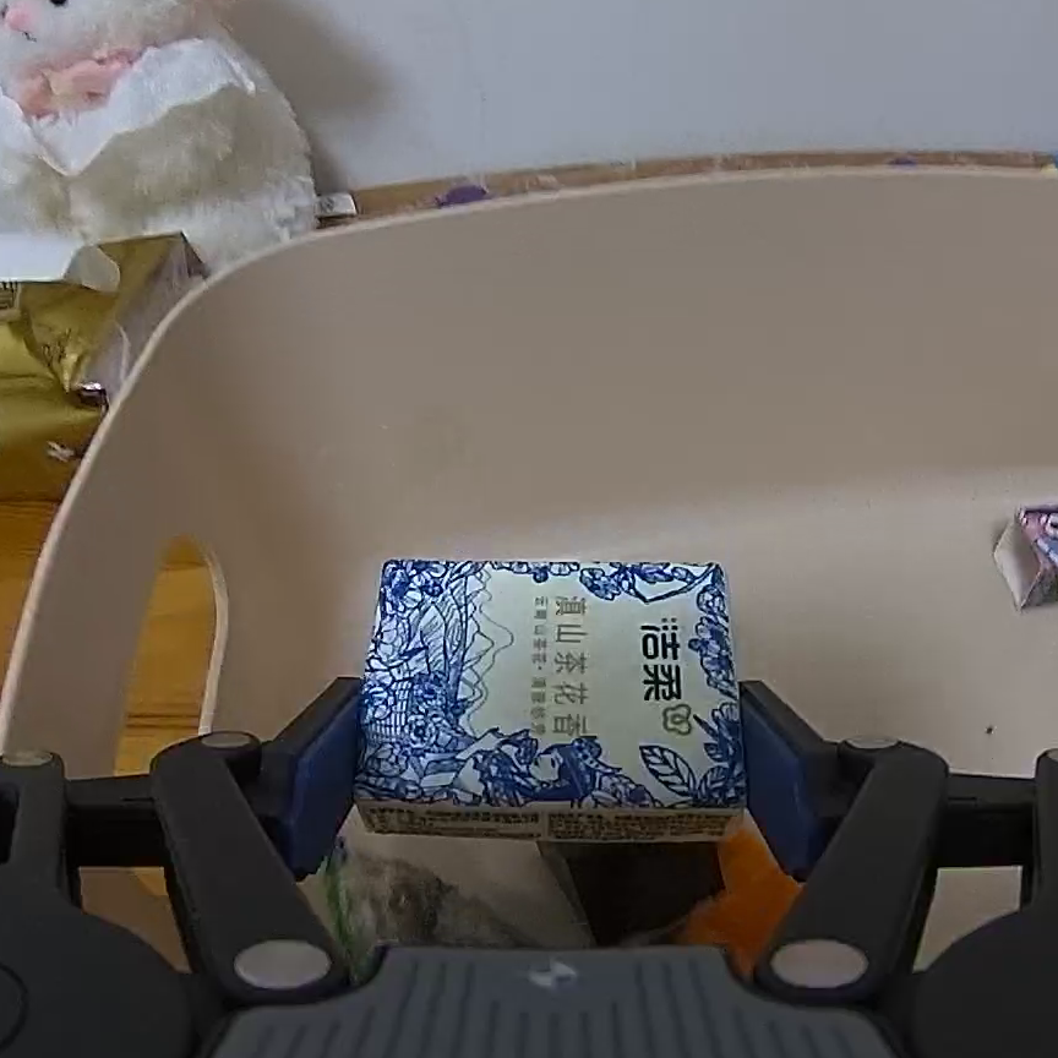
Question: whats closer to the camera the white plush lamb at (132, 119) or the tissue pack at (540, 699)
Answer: tissue pack

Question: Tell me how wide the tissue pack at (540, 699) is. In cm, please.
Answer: 6.0

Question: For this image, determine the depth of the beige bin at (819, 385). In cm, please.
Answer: 25.0

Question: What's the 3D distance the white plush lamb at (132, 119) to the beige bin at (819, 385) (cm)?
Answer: 27.5

